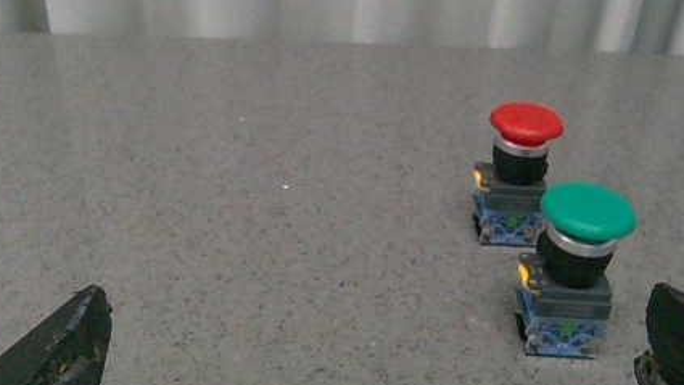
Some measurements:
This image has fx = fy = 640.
Q1. Is the green button @ (x=585, y=211) down or up from the red button @ (x=523, y=123) as it appears in the image?
A1. Down.

Q2. Does the green button @ (x=585, y=211) measure less than 1.9 cm in width? Yes or no?
A2. No.

Q3. The gripper's maximum opening is 9 cm. Is the red button @ (x=523, y=123) narrow enough to go between the fingers? Yes or no?
A3. Yes.

